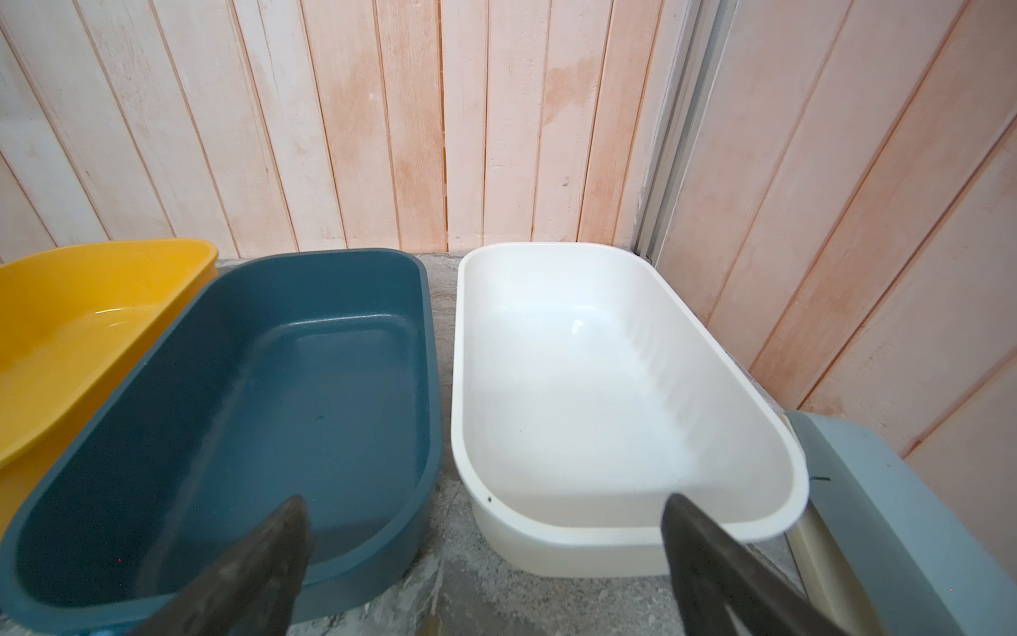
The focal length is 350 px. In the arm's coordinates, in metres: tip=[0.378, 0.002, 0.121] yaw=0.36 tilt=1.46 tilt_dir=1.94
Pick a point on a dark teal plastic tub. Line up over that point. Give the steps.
Dark teal plastic tub: at (277, 398)
Where the gripper would land: below the picture
Error right in the picture ≈ -0.149 m
Error up in the picture ≈ 0.133 m
Picture right, in the arm's axes = (cos(yaw), sin(yaw)) = (cos(0.36), sin(0.36)) = (0.936, 0.352)
Picture up, in the arm's axes = (-sin(yaw), cos(yaw)) = (-0.352, 0.936)
Move = error right × picture right + error up × picture up = -0.149 × (0.936, 0.352) + 0.133 × (-0.352, 0.936) = (-0.186, 0.072) m
Goal = tip + move = (0.378, 0.002) + (-0.186, 0.072) = (0.192, 0.074) m
Length of the move = √((-0.186)² + 0.072²) = 0.199 m
Lined up to begin with (within 0.02 m)? 0.199 ≥ 0.02, so no
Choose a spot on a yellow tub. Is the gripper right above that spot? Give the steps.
Yellow tub: at (90, 301)
Where the gripper would land: below the picture
Error right in the picture ≈ -0.362 m
Error up in the picture ≈ 0.229 m
Picture right, in the arm's axes = (cos(yaw), sin(yaw)) = (cos(0.36), sin(0.36)) = (0.936, 0.352)
Picture up, in the arm's axes = (-sin(yaw), cos(yaw)) = (-0.352, 0.936)
Move = error right × picture right + error up × picture up = -0.362 × (0.936, 0.352) + 0.229 × (-0.352, 0.936) = (-0.419, 0.087) m
Goal = tip + move = (0.378, 0.002) + (-0.419, 0.087) = (-0.041, 0.089) m
Length of the move = √((-0.419)² + 0.087²) = 0.428 m
Lined up (within 0.02 m)? 0.428 ≥ 0.02, so no
